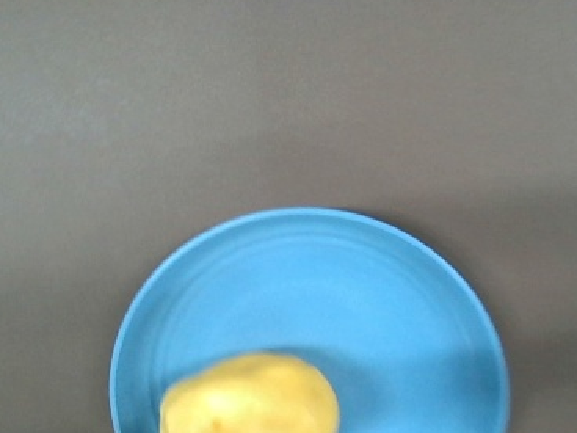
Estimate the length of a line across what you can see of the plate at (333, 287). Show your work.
Physical size ≈ 20.2 cm
Edges: (110, 392), (508, 392)
Size in the image = 508 - 110 = 398 px
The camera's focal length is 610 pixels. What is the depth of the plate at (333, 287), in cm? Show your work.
Distance from the camera = focal length × physical size / size in the image = 610 × 20.2 / 398 = 31.0 cm
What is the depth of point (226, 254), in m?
0.304
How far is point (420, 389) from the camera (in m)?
0.323
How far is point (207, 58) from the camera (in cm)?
28.9
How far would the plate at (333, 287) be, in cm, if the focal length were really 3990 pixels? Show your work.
Distance from the camera = focal length × physical size / size in the image = 3990 × 20.2 / 398 = 202.5 cm
